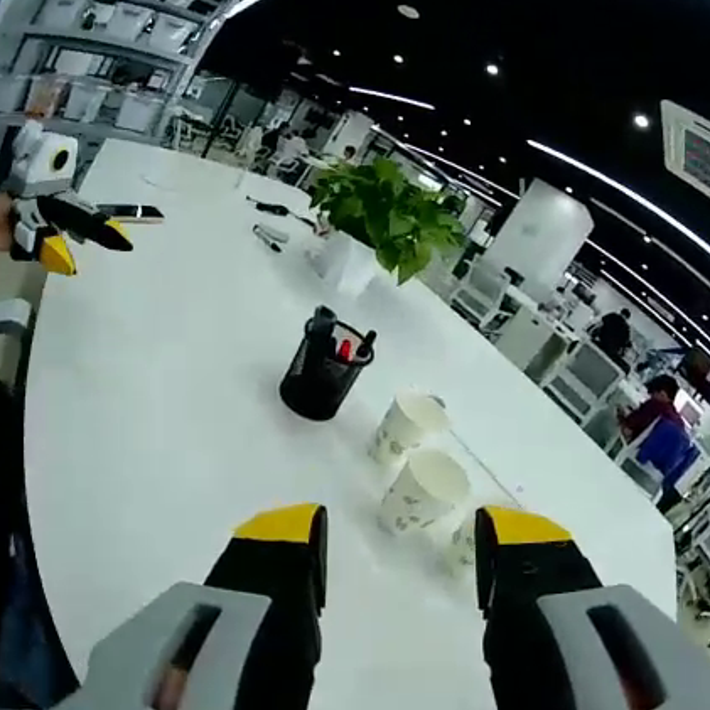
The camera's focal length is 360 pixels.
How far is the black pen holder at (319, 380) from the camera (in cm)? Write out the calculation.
Real span ≈ 9.5 cm
Edge pixels: (294, 357), (352, 382)
Span in the image = √((352 − 294)² + (382 − 357)²) = 63 px
Depth = focal length × real span / span in the image = 360 × 9.5 / 63 = 54.3 cm
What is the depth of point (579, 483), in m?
0.921
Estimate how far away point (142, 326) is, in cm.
48.7
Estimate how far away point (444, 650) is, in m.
0.281
